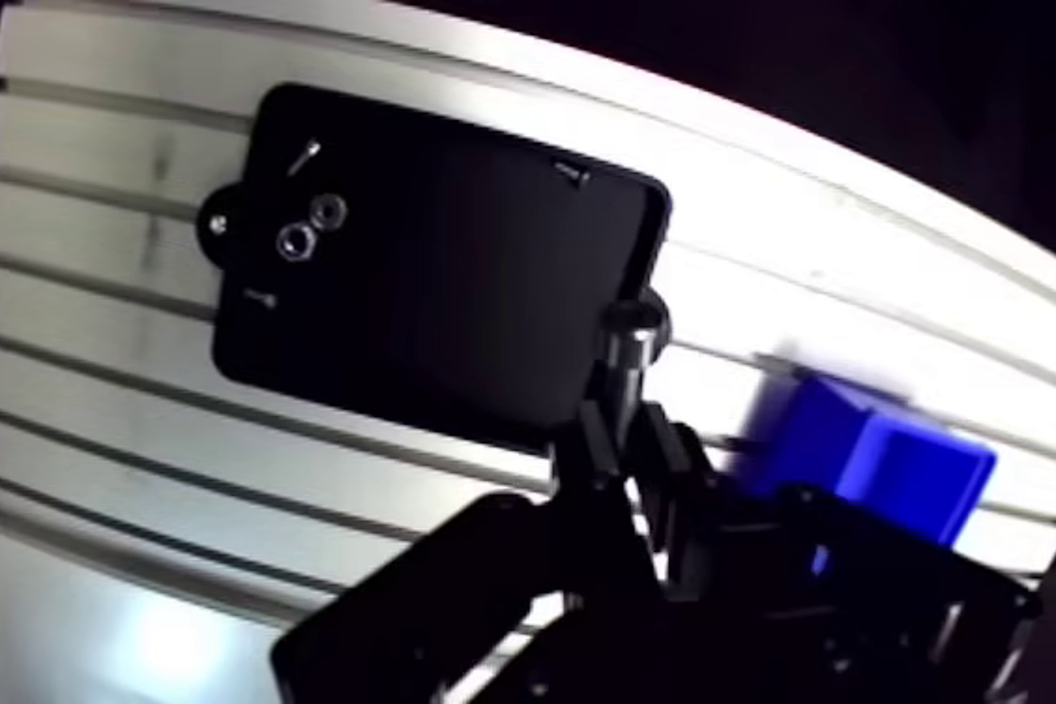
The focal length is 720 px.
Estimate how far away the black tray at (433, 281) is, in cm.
35.9
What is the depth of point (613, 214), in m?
0.340
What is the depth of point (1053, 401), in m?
0.388
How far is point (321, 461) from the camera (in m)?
0.382
